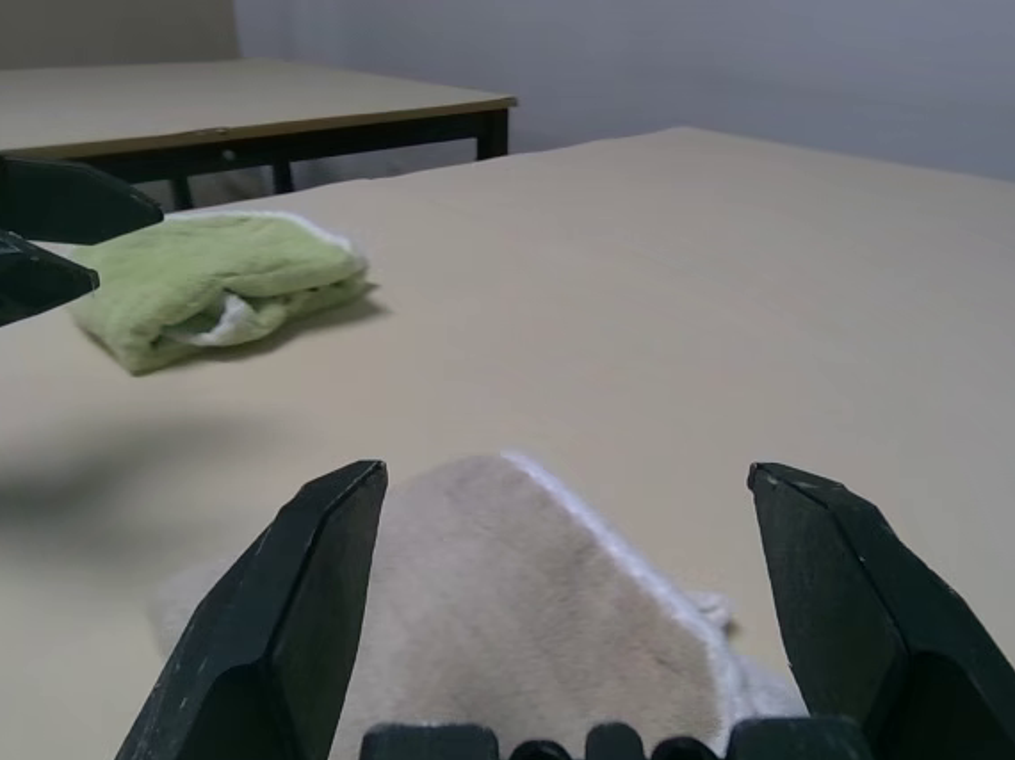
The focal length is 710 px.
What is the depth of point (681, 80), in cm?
134.2
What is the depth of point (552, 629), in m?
0.191
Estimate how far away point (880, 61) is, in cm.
105.4
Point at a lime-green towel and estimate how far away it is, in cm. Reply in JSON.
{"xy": [193, 283], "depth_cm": 38.6}
